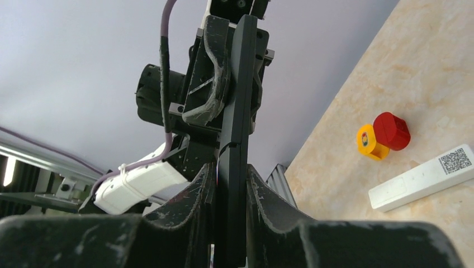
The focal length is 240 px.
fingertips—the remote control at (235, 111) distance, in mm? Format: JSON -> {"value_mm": 39}
